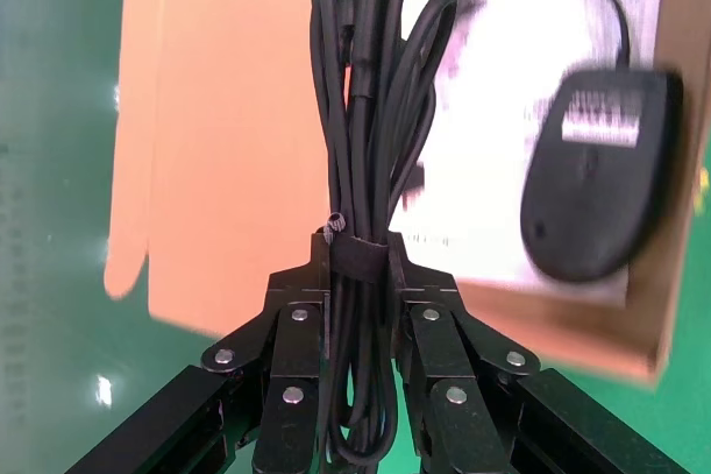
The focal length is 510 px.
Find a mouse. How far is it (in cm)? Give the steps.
Location: (597, 178)
Edges: (570, 282), (625, 68)
Apparent span = sqrt((625 - 570)^2 + (282 - 68)^2) = 221 px
Actual span ≈ 10.3 cm
Depth = focal length * actual span / apparent span = 510 * 10.3 / 221 = 23.8 cm
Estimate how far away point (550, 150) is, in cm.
25.1
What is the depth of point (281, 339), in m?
0.110
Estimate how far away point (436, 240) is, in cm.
30.2
